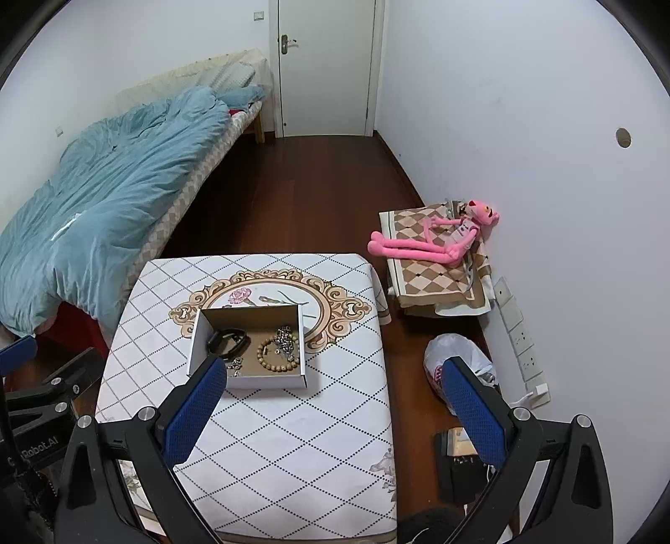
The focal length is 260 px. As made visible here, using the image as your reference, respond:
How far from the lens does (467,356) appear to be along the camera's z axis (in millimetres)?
716

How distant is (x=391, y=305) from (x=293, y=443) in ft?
2.448

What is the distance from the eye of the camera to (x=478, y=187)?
80.8 cm

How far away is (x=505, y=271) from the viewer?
70.9cm

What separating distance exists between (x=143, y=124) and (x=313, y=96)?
1.434 m

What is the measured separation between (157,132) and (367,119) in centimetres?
179.4

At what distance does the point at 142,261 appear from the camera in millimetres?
563

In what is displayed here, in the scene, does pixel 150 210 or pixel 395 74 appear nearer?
pixel 150 210

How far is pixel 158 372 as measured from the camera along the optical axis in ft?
1.243

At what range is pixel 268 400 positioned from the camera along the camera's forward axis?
0.372 metres

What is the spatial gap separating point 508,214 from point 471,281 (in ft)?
0.895

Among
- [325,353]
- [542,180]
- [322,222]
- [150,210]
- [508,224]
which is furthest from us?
[322,222]

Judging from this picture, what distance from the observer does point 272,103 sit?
1.832m

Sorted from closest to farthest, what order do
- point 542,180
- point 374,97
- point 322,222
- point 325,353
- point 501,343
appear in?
point 325,353 < point 542,180 < point 501,343 < point 322,222 < point 374,97

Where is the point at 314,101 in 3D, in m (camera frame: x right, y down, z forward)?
(-0.165, -1.618, 1.870)

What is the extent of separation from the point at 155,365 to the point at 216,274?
23.9cm

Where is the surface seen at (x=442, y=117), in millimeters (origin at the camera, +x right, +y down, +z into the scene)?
(515, -788, 955)

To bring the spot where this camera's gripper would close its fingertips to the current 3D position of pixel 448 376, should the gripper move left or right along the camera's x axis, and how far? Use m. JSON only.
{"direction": "right", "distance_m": 0.050}

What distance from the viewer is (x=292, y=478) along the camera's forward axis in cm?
29.5

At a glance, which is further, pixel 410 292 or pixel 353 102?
pixel 353 102

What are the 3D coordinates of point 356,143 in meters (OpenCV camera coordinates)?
(0.210, -1.252, 2.052)

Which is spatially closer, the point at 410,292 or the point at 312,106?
the point at 410,292

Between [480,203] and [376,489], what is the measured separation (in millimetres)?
840

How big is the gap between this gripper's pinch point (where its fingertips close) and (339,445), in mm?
288

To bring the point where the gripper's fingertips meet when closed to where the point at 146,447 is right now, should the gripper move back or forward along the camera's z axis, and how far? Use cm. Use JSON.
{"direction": "back", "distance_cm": 8.1}

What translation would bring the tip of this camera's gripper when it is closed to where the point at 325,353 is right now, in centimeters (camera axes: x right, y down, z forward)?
(-1.5, 8.0, 29.8)

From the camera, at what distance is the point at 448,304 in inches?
30.77
